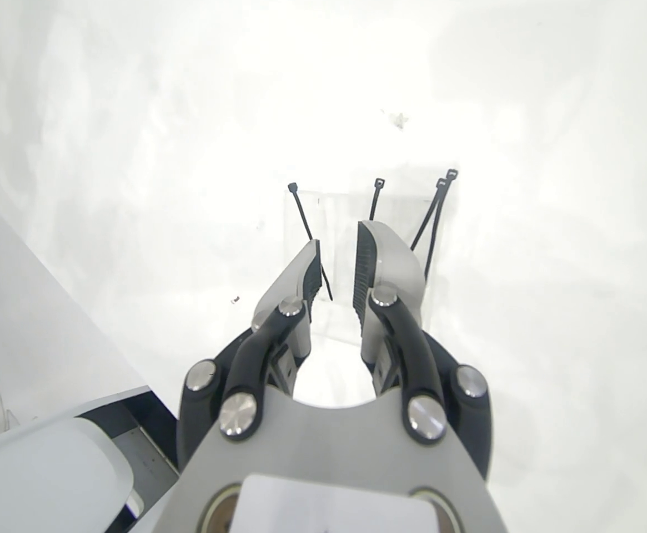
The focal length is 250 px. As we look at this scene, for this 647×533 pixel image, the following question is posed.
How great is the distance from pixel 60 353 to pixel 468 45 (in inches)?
115.25

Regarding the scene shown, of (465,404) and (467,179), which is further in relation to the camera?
(467,179)

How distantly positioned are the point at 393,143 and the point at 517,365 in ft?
0.53

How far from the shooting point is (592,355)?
5.49 inches

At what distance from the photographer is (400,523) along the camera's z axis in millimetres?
47

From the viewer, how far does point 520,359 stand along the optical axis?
156 millimetres

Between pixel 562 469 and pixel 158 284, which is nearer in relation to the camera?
pixel 562 469

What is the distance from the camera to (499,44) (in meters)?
0.12

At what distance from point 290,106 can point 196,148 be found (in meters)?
0.10

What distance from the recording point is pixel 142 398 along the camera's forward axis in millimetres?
643

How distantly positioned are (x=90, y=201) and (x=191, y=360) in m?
0.23

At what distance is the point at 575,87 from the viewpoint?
0.358 ft

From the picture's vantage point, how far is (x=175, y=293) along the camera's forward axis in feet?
0.92

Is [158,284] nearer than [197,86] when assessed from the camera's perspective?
No

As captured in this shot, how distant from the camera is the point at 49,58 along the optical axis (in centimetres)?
26.7

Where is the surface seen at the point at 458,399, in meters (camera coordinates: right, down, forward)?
(0.035, 0.033, 0.066)

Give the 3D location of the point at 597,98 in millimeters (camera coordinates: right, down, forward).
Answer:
(136, -83, 107)
